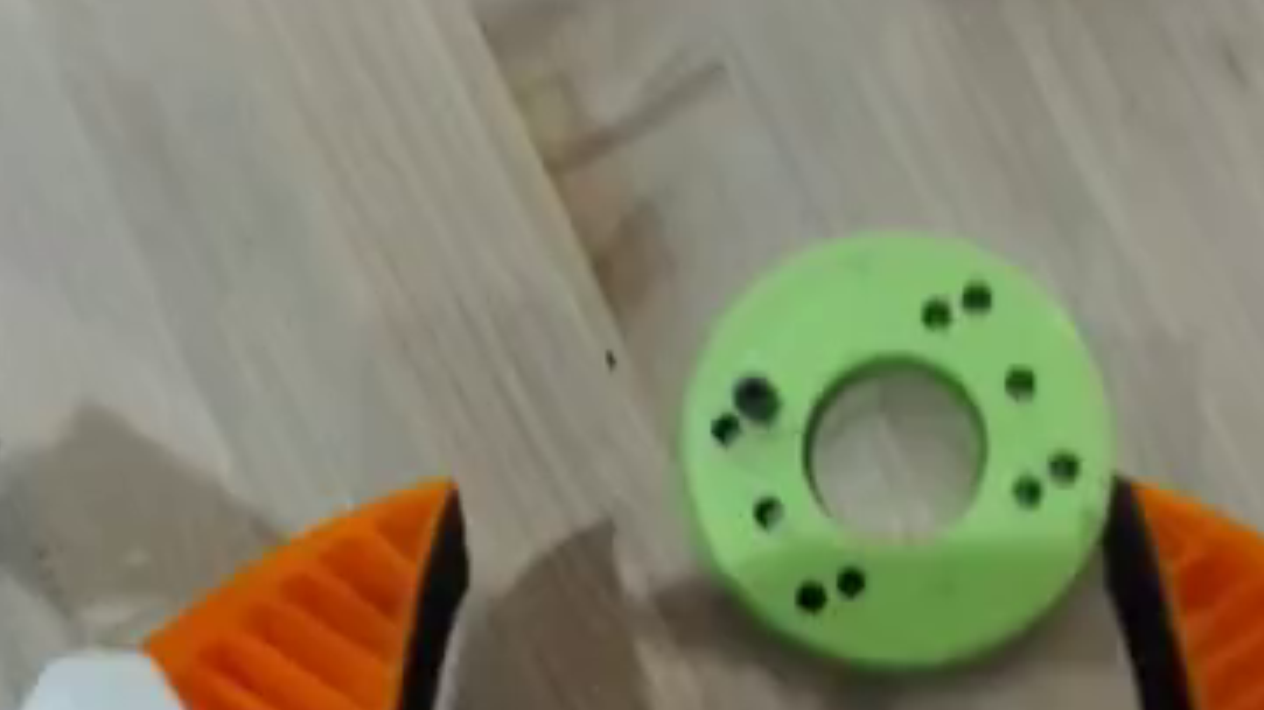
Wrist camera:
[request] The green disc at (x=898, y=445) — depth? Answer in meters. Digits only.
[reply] 0.274
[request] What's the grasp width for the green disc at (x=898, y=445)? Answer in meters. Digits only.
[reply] 0.087
